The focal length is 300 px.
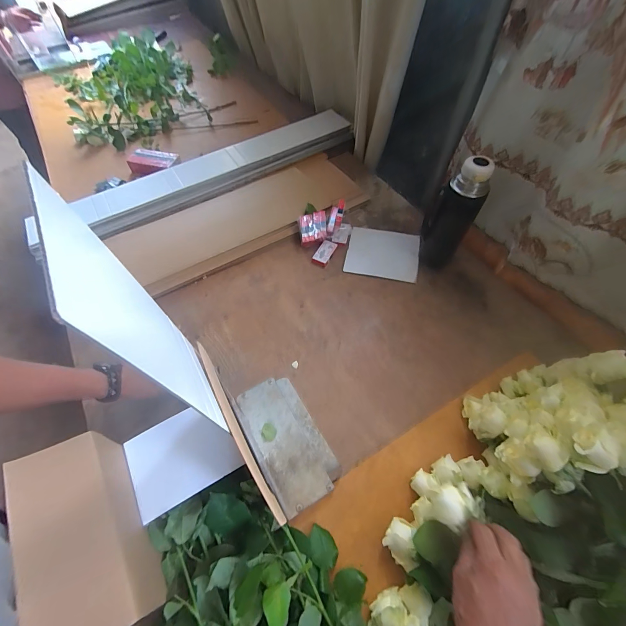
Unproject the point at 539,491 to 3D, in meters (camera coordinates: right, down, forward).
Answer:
(0.295, 0.233, 0.398)

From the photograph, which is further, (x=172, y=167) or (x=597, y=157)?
(x=172, y=167)

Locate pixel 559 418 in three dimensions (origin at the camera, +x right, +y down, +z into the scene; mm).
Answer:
(312, 135, 389)

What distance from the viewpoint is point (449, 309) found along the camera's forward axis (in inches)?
26.49

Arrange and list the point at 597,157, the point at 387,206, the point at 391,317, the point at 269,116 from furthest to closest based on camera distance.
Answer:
1. the point at 269,116
2. the point at 387,206
3. the point at 391,317
4. the point at 597,157

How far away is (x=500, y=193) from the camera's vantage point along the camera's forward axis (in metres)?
0.652

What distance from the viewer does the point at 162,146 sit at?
0.982 metres

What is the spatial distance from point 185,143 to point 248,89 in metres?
0.395

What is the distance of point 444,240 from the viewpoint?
67.2cm

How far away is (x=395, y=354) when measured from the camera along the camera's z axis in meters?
0.614

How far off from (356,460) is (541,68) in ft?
2.279

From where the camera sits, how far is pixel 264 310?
2.242ft

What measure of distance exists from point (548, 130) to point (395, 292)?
379 millimetres

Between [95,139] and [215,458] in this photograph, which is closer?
[215,458]

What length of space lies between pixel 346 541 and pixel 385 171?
0.925 m

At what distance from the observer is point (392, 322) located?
65.3 centimetres

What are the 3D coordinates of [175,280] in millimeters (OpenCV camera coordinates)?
(-320, -75, 705)

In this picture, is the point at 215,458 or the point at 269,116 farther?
the point at 269,116

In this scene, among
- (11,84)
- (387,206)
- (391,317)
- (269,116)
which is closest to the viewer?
(391,317)

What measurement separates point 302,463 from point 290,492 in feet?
0.148

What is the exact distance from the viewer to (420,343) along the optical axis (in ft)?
2.064

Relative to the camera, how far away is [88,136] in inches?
38.27

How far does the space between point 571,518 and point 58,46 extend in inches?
87.37
